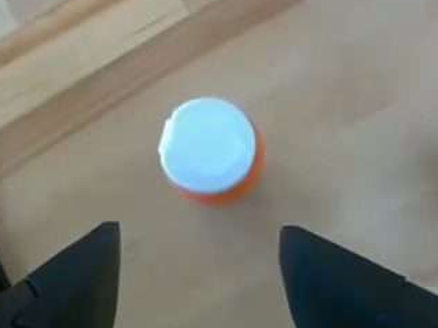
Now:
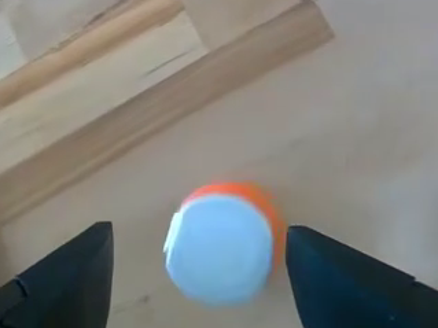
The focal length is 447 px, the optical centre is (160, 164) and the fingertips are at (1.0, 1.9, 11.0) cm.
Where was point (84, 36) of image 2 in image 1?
[73, 1]
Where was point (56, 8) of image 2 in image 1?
out of view
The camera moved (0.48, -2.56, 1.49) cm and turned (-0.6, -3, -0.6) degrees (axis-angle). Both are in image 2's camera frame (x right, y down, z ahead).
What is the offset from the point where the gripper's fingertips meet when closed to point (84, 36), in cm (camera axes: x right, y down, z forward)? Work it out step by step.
Same point in image 1: (73, 1)
Lens distortion: small
Without the rotation = (73, 1) rotated by (0.6, 3, 0.6) degrees = (99, -4)
Shift in y = -4 - 36 = -40 px
Pixels from centre = -4 - 164 = -168 px
Depth = (focal length * move down - pixels from centre * move ahead) / shift = (447 * (-2.56) - (-168) * 1.49) / (-40) = (-1144.32 - (-250.32)) / (-40) = -894 / (-40) = 22.4 cm
Right of the camera = (x - centre x) * depth / focal length = (84 - 160) * 22.4 / 447 = -3.8 cm
Down from the camera = (y - centre y) * depth / focal length = (36 - 164) * 22.4 / 447 = -6.4 cm
From the fingertips = (right, down, depth) - fingertips = (-3.8, -6.4, 22.4) - (1.0, 1.9, 11.0) = (-4.8, -8.3, 11.4) cm
Is that point where the fingertips would close? no
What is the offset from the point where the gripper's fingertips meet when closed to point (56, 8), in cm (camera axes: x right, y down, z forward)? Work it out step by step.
Same point in image 1: out of view, so can't triangulate
Estimated depth ≈ 22.8 cm
Right of the camera = (x - centre x) * depth / focal length = (56 - 160) * 22.8 / 447 = -5.3 cm
Down from the camera = (y - centre y) * depth / focal length = (8 - 164) * 22.8 / 447 = -8.0 cm
From the fingertips = (right, down, depth) - fingertips = (-5.3, -8.0, 22.8) - (1.0, 1.9, 11.0) = (-6.3, -9.9, 11.8) cm
Is that point where the fingertips would close? no
